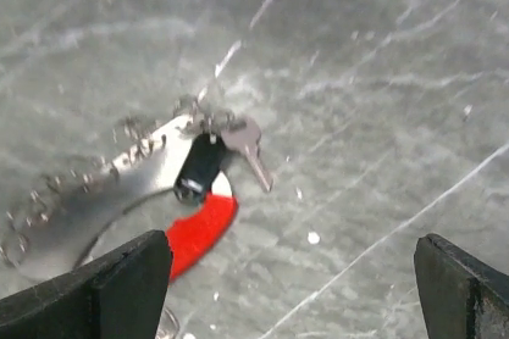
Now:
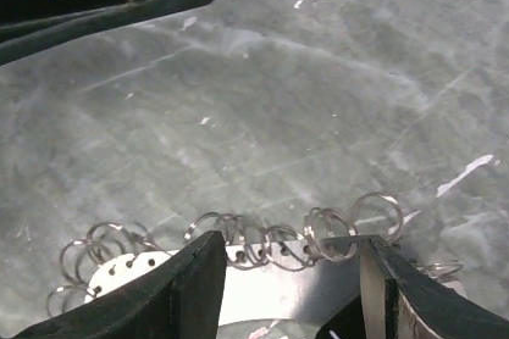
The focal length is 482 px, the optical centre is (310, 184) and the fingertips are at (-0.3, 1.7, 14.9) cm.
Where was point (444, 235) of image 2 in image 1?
[227, 95]
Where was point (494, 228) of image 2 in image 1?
[256, 79]
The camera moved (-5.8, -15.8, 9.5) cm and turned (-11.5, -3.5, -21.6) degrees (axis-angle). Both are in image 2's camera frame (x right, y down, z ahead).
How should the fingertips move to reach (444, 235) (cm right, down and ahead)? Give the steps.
Match in image 1: (227, 95)
Lens distortion: small
Corrected for the turn = (227, 95) rotated by (11.5, 3.5, 21.6) degrees = (312, -28)
Disparity in y = -28 − 235 = -263 px
Pixels from centre = -28 − 184 = -212 px
Depth = (focal length × move down − pixels from centre × move ahead) / disparity = (482 × (-15.8) − (-212) × 9.5) / (-263) = (-7615.6 − (-2014)) / (-263) = -5601.6 / (-263) = 21.3 cm
Right of the camera = (x − centre x) × depth / focal length = (444 − 310) × 21.3 / 482 = 5.9 cm
Down from the camera = (y − centre y) × depth / focal length = (235 − 184) × 21.3 / 482 = 2.3 cm
Offset = (right, down, depth) − fingertips = (5.9, 2.3, 21.3) − (-0.3, 1.7, 14.9) = (6.2, 0.6, 6.4) cm
Would closing now pinch that exact spot? no
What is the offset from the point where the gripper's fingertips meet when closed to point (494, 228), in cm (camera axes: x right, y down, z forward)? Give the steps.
Match in image 1: (256, 79)
Lens distortion: small
Corrected for the turn = (256, 79) rotated by (11.5, 3.5, 21.6) degrees = (346, -34)
Disparity in y = -34 − 228 = -262 px
Pixels from centre = -34 − 184 = -218 px
Depth = (focal length × move down − pixels from centre × move ahead) / disparity = (482 × (-15.8) − (-218) × 9.5) / (-262) = (-7615.6 − (-2071)) / (-262) = -5544.6 / (-262) = 21.2 cm
Right of the camera = (x − centre x) × depth / focal length = (494 − 310) × 21.2 / 482 = 8.1 cm
Down from the camera = (y − centre y) × depth / focal length = (228 − 184) × 21.2 / 482 = 1.9 cm
Offset = (right, down, depth) − fingertips = (8.1, 1.9, 21.2) − (-0.3, 1.7, 14.9) = (8.4, 0.2, 6.3) cm
Would closing now pinch that exact spot? no
